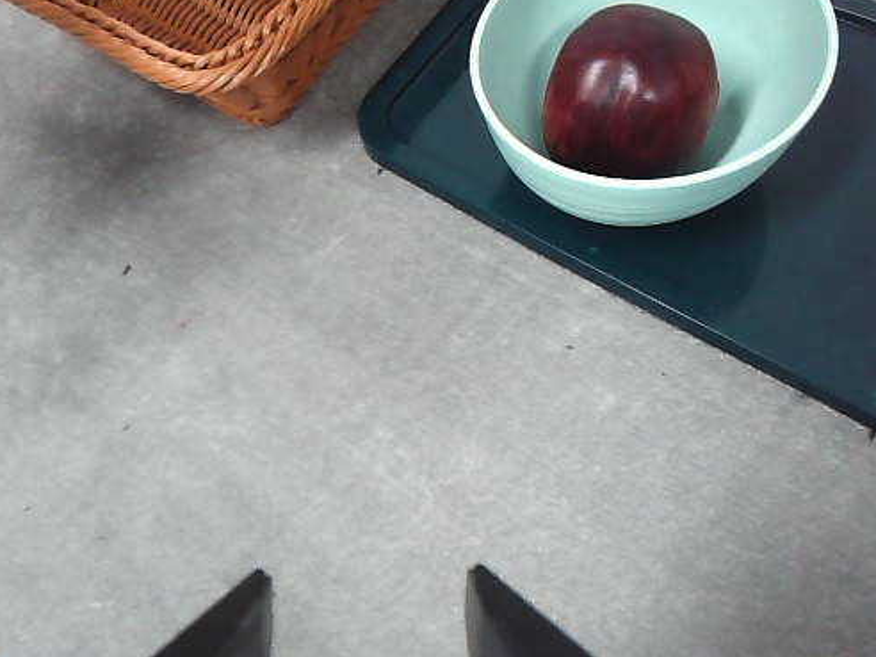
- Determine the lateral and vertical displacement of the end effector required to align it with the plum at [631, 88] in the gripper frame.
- right 9.0 cm; up 7.2 cm
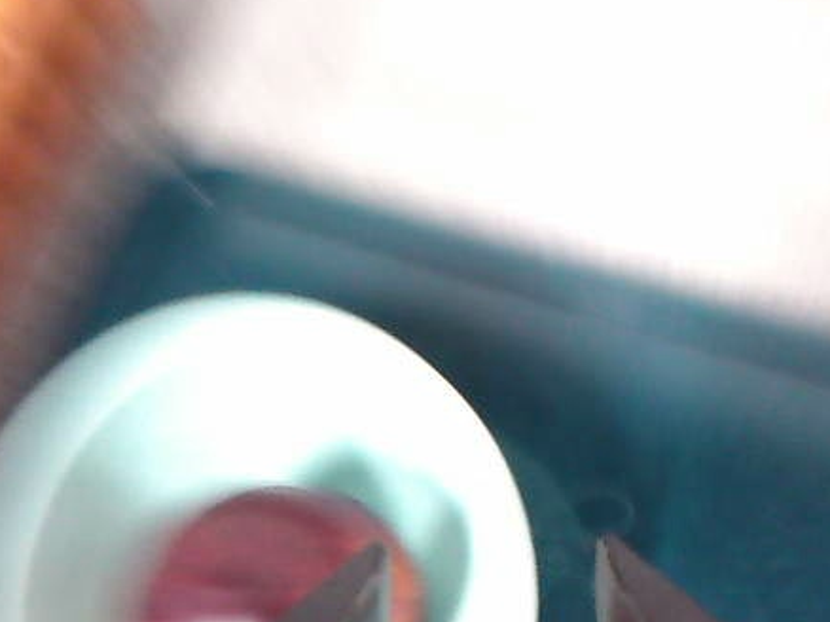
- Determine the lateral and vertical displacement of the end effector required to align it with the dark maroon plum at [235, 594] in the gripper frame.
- left 5.8 cm; down 4.7 cm
